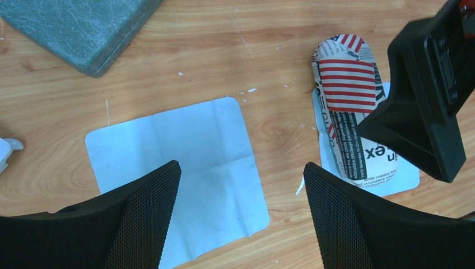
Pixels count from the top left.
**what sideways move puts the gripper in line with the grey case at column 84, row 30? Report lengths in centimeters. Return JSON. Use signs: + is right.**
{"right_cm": -11.3}

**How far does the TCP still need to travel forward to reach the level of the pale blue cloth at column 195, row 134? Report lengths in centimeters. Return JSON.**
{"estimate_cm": 6.2}

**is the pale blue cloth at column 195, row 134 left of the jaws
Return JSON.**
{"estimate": true}

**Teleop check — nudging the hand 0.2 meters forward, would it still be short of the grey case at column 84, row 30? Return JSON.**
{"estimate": false}

